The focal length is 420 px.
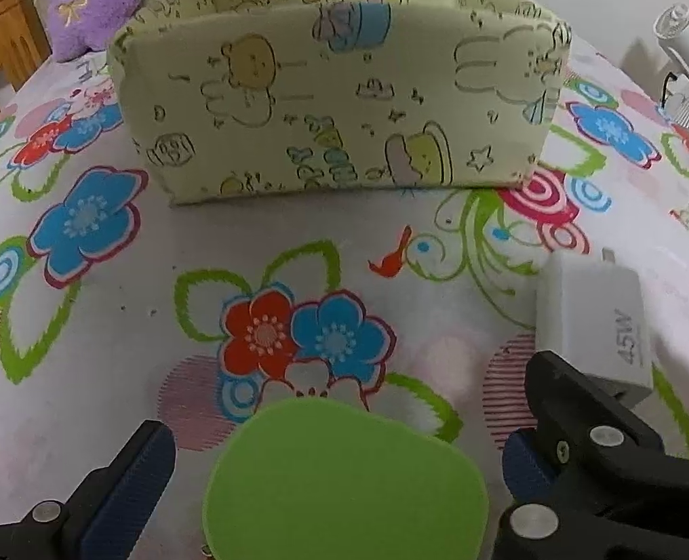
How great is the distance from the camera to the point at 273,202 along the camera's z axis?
208 mm

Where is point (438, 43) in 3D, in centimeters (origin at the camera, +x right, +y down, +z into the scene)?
(3.7, -9.2, 14.1)

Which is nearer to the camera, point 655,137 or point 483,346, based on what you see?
point 483,346

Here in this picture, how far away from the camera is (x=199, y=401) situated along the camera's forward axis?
14.7 cm

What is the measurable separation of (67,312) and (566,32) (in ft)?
0.859

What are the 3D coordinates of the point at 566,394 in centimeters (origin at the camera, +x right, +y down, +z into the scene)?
(5.3, 2.6, 8.7)

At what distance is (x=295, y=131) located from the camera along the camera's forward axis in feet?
0.568

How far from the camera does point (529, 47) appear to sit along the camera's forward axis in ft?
0.462

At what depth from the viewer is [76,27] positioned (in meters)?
0.357

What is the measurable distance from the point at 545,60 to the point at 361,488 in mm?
182

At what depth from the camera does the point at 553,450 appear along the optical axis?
0.249 feet

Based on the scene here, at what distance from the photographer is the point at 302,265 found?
18.4 cm

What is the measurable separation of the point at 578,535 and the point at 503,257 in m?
0.154

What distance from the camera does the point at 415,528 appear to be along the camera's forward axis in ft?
0.373

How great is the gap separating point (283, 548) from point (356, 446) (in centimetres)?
4.2

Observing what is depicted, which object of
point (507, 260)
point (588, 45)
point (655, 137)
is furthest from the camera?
point (588, 45)

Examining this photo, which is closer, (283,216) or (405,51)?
(405,51)

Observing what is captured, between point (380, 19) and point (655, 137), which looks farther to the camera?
point (655, 137)

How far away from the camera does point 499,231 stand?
0.196 m

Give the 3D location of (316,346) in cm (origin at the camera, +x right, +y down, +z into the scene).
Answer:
(-1.1, 2.6, 16.1)

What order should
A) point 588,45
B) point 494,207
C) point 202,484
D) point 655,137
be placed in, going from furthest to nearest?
point 588,45 → point 655,137 → point 494,207 → point 202,484

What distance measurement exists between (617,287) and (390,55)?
129 mm
